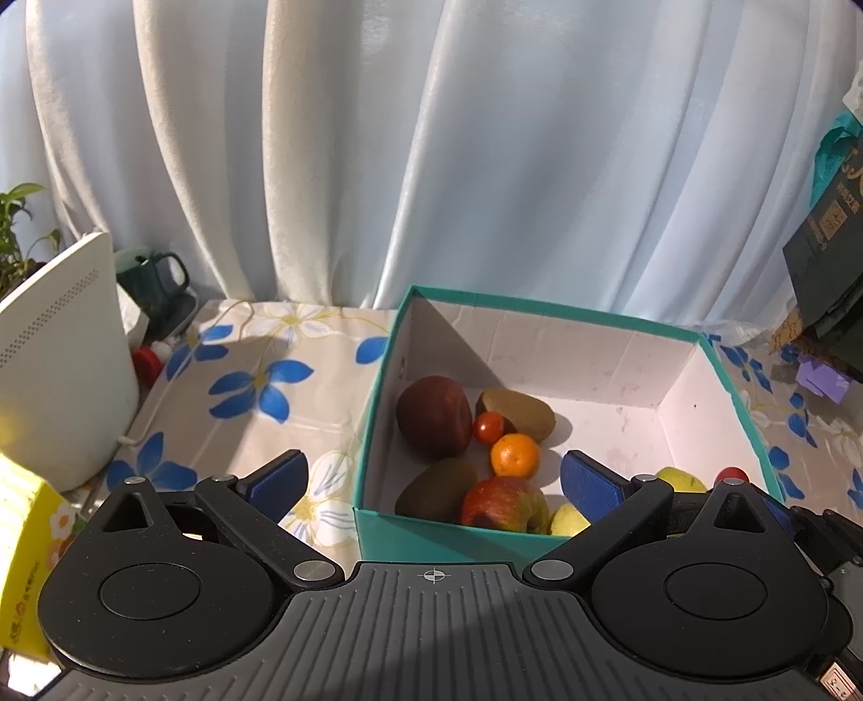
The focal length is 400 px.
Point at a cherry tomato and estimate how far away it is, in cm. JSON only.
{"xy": [488, 427], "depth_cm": 30.9}
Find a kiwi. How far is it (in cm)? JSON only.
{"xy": [521, 413], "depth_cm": 32.9}
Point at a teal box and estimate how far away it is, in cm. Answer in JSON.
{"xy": [378, 400], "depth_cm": 23.8}
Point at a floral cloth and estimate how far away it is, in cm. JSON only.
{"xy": [259, 372], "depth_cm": 38.1}
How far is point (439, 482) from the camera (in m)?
0.27
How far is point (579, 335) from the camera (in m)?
0.34
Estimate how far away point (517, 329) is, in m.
0.34
